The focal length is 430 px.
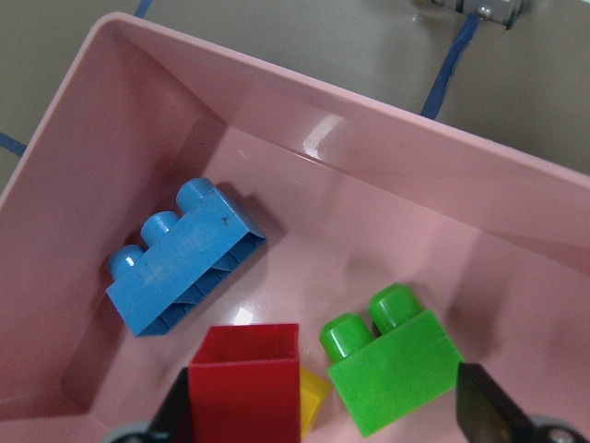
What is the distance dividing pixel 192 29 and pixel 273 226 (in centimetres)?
17.2

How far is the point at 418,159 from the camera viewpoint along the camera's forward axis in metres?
0.198

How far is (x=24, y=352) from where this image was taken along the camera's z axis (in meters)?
0.261

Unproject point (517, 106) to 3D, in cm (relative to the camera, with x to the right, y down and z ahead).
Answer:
(13.4, -7.0, 25.9)

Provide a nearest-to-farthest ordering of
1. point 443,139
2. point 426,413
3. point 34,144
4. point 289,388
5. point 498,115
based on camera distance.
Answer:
point 289,388
point 443,139
point 34,144
point 426,413
point 498,115

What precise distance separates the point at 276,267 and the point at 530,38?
21.3 centimetres

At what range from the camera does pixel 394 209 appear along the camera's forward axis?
263 millimetres

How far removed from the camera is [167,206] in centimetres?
30.4

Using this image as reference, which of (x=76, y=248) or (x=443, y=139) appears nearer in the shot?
(x=443, y=139)

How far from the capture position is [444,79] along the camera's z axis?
0.897ft

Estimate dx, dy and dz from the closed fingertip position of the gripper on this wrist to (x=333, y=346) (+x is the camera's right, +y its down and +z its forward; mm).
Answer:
(8, 9, 69)

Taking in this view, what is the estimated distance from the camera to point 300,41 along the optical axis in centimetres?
30.5

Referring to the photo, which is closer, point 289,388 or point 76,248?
point 289,388

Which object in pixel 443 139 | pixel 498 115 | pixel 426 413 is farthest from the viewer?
pixel 498 115

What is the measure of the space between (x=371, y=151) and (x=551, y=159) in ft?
0.376

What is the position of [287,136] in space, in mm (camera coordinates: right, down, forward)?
(-6, -52, 262)

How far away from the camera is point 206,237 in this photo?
0.255 m

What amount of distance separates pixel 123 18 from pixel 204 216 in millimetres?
112

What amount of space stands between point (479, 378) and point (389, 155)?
11.4cm

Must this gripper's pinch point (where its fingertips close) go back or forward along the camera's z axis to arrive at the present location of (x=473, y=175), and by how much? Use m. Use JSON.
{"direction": "forward", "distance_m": 0.026}

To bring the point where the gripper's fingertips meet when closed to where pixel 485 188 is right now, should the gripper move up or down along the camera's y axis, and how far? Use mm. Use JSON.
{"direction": "up", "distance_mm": 72}

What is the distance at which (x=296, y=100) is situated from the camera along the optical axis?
20.3 centimetres

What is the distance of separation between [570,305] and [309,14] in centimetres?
25.0

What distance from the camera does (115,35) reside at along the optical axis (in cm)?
22.7

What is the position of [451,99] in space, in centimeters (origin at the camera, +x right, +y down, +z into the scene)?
(9.7, -7.7, 27.0)

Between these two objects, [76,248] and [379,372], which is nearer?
[379,372]

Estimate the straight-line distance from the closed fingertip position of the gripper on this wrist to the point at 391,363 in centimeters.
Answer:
6.8
